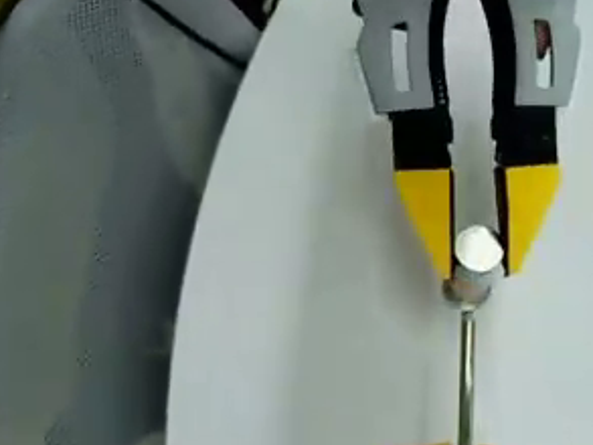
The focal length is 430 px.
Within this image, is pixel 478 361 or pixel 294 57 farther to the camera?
pixel 294 57

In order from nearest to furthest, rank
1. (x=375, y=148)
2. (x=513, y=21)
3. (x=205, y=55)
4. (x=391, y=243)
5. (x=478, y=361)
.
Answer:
(x=513, y=21)
(x=478, y=361)
(x=391, y=243)
(x=375, y=148)
(x=205, y=55)

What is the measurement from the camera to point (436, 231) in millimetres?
155

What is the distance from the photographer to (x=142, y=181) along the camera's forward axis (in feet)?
0.925

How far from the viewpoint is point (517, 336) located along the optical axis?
0.193 m

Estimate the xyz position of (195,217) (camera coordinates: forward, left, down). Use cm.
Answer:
(31.3, 7.6, -0.5)

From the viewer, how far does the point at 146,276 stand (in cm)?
28.0

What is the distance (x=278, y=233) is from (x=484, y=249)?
12.9cm

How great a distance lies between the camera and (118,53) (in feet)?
0.844

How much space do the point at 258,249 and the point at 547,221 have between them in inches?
6.63

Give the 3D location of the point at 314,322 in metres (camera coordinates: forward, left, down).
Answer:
(0.226, -0.009, 0.053)

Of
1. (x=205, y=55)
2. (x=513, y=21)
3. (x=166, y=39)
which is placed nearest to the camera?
(x=513, y=21)

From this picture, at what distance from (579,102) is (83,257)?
0.338 m

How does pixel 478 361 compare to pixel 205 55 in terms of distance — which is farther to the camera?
pixel 205 55

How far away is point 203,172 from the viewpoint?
1.045 ft

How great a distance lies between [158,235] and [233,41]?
0.156 m

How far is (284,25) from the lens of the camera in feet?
1.087

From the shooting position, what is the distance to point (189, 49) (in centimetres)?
29.8

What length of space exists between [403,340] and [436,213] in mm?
86

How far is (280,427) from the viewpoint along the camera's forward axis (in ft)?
0.685

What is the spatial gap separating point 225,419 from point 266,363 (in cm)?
4.0

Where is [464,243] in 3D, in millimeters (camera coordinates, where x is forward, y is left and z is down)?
(158, -65, 8)
